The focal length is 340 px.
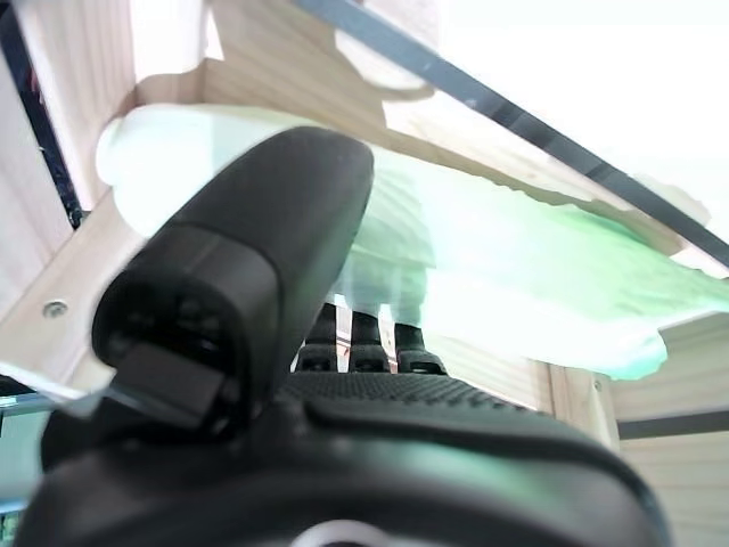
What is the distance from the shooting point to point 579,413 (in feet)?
0.831

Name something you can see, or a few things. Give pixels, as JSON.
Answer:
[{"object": "cabbage", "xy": [513, 250]}]

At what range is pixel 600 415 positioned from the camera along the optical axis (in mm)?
253

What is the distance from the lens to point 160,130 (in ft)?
0.405
